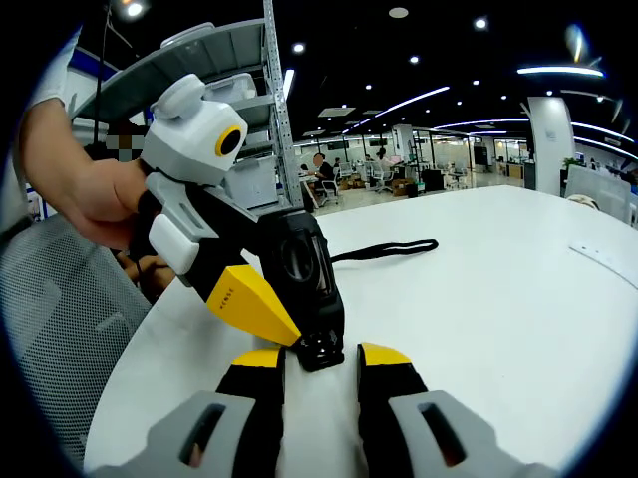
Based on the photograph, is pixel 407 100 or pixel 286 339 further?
pixel 407 100

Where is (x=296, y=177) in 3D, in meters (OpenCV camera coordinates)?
(-0.112, -0.303, 0.890)

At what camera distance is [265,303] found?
0.300 feet

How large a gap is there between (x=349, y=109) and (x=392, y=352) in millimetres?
5706

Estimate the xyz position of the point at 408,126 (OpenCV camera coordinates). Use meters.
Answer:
(2.391, -3.321, 4.825)

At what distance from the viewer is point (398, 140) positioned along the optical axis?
16.195 feet

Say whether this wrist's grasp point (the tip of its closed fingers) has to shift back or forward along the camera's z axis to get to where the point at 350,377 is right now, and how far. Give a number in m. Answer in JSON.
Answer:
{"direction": "back", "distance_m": 0.021}

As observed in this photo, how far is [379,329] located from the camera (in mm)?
139

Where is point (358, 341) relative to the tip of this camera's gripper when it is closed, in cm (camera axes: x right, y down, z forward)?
(2.1, 0.3, 0.7)

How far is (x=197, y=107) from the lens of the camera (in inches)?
4.15

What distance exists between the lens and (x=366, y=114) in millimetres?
4779

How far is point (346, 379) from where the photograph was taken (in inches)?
4.09

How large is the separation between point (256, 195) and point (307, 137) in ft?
16.190

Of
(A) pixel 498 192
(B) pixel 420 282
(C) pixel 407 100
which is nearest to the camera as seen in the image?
(B) pixel 420 282

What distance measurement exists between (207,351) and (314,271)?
0.369 ft

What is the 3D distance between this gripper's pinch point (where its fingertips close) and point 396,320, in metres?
0.054

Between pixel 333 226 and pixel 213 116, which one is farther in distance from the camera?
pixel 333 226

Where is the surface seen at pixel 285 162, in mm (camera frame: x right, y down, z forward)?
(-158, -364, 856)

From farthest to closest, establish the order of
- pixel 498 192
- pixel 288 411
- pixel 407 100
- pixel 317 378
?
1. pixel 407 100
2. pixel 498 192
3. pixel 317 378
4. pixel 288 411

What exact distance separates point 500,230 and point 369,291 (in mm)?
257

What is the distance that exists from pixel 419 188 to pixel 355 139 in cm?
248.6

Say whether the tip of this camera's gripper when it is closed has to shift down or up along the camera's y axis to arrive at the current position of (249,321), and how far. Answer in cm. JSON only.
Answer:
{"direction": "up", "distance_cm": 2.7}

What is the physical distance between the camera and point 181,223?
89mm

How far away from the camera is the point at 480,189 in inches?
22.57

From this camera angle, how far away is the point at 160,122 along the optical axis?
9.5 centimetres

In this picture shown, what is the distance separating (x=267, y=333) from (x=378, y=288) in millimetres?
122

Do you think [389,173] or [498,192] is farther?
[389,173]
